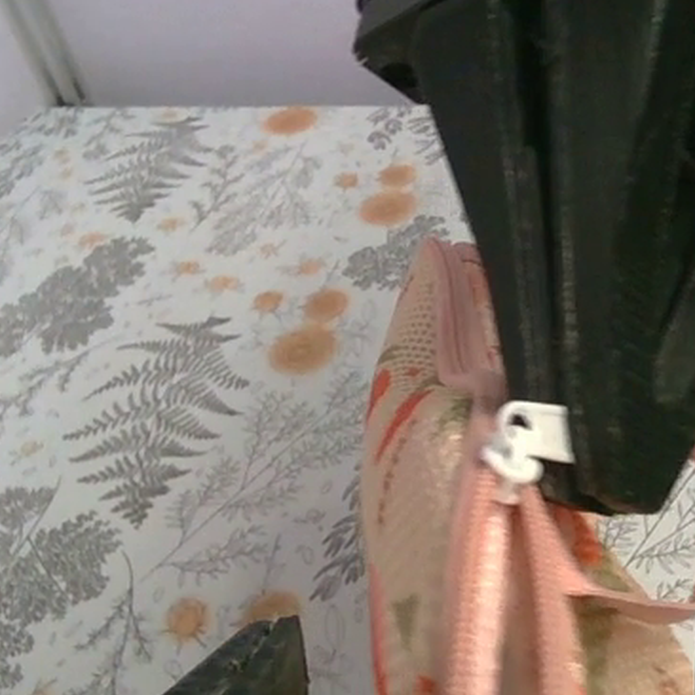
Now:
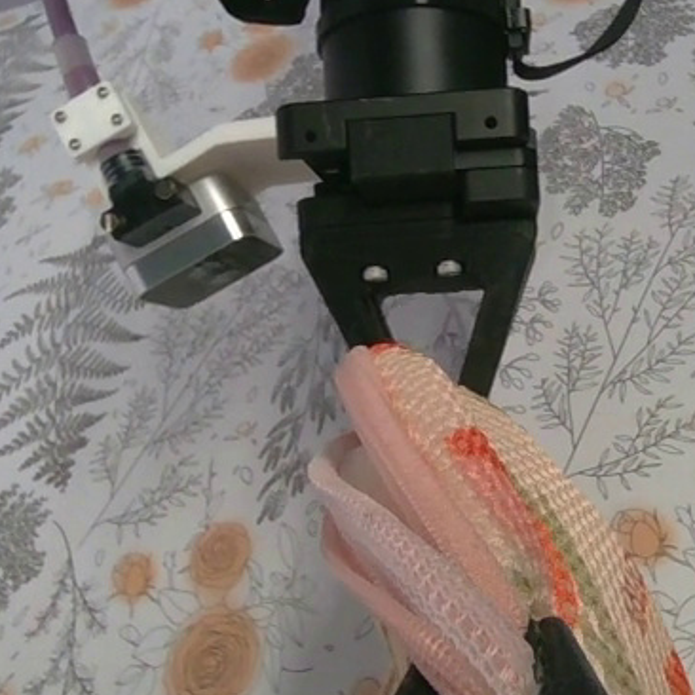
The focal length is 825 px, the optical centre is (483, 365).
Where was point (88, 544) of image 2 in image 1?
[150, 580]
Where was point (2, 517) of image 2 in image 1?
[76, 537]
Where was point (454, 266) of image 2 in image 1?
hidden
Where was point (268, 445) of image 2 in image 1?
[333, 534]
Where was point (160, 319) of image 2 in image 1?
[256, 402]
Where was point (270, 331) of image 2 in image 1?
[352, 438]
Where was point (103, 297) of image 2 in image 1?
[208, 370]
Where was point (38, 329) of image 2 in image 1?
[143, 382]
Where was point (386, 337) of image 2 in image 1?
hidden
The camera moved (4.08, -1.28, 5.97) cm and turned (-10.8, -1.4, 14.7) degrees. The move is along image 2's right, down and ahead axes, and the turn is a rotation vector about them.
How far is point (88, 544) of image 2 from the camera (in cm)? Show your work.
In image 1: (150, 580)
Lens distortion: small
With the camera's turn undone = (150, 580) rotated by (10.8, 1.4, -14.7) degrees = (228, 491)
Shift in x = 228 - 88 = 140 px
Pixels from centre = 228 - 483 = -255 px
Depth = (focal length * move right - pixels from centre * move ahead) / shift = (825 * 4.08 - (-255) * 5.97) / 140 = (3366 - (-1522.35)) / 140 = 4888.35 / 140 = 34.9 cm
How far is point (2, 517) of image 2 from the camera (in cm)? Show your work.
In image 1: (76, 537)
Lens distortion: small
With the camera's turn undone = (76, 537) rotated by (10.8, 1.4, -14.7) degrees = (148, 470)
Shift in x = 148 - 2 = 146 px
Pixels from centre = 148 - 483 = -335 px
Depth = (focal length * move right - pixels from centre * move ahead) / shift = (825 * 4.08 - (-335) * 5.97) / 146 = (3366 - (-1999.95)) / 146 = 5365.95 / 146 = 36.8 cm
